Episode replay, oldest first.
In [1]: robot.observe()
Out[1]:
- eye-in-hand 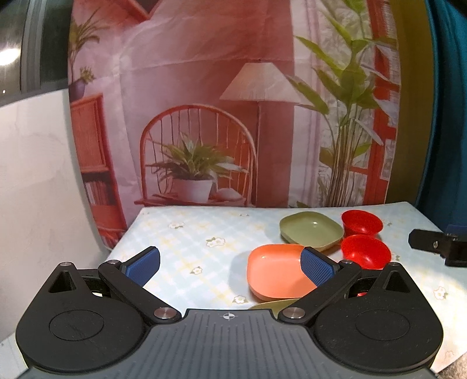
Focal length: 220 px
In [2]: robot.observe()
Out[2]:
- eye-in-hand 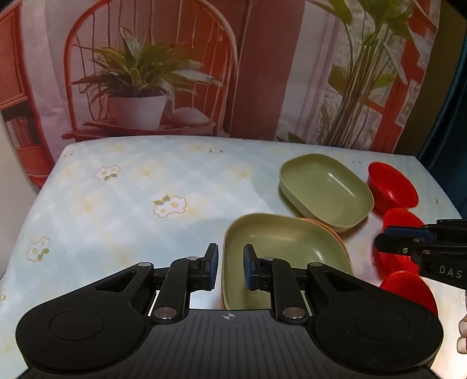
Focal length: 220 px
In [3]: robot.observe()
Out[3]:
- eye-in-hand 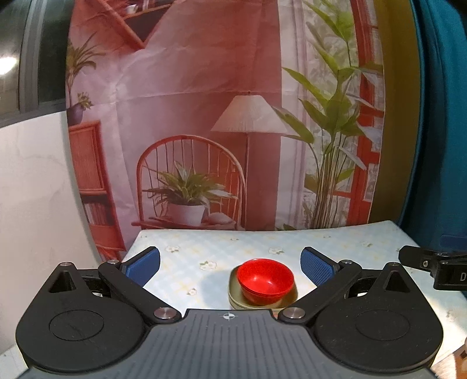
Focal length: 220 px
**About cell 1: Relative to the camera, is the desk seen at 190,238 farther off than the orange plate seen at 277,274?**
Yes

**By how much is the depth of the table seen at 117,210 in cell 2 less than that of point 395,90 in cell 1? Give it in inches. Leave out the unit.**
9.2

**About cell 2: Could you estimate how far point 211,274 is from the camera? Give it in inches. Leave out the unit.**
4.0

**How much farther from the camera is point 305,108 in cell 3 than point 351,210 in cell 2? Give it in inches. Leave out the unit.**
12.6

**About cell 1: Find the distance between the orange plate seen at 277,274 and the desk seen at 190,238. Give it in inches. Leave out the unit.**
9.3

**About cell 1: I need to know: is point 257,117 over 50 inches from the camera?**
No

